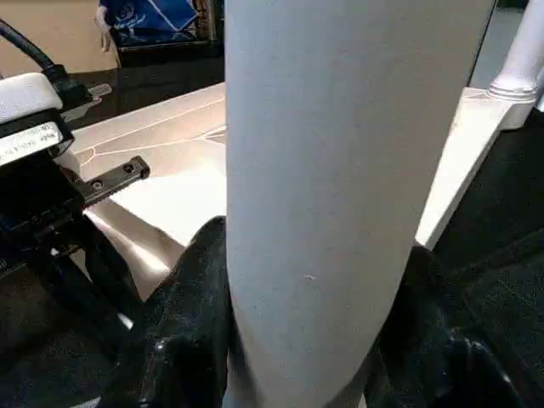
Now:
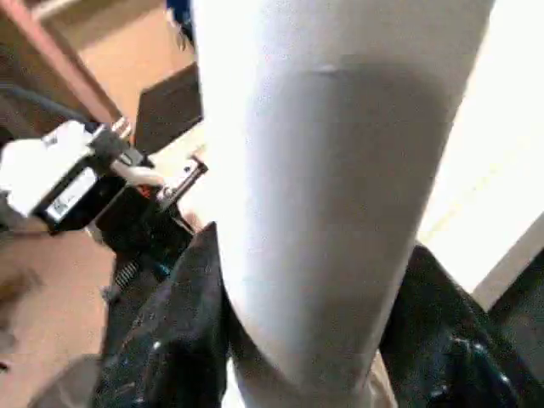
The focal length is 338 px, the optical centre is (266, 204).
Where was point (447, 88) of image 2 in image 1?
moved
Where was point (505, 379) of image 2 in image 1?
on the gripper
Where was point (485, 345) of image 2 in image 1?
on the gripper
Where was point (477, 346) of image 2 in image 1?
on the gripper
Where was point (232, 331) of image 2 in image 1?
on the gripper
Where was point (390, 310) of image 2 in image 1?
on the gripper
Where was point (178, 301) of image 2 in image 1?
on the gripper
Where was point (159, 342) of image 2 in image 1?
on the gripper
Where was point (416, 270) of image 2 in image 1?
on the gripper
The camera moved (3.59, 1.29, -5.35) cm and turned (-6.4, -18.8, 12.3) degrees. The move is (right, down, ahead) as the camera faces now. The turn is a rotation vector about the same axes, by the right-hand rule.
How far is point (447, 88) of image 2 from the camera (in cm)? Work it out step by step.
Match in image 1: it moved, so can't triangulate
Estimated depth ≈ 4.4 cm
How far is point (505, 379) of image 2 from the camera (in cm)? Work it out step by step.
Match in image 1: it moves with the camera, so can't triangulate
Estimated depth ≈ 5.0 cm
